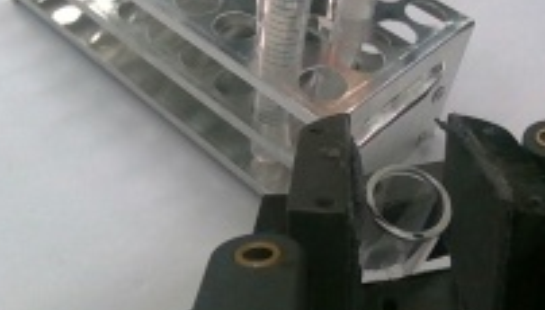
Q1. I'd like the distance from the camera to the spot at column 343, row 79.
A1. 22 cm

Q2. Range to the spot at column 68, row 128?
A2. 30 cm

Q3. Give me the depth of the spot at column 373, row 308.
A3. 10 cm

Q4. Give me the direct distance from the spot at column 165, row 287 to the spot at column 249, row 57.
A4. 10 cm

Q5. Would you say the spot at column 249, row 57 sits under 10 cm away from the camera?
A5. No

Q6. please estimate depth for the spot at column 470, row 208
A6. 9 cm

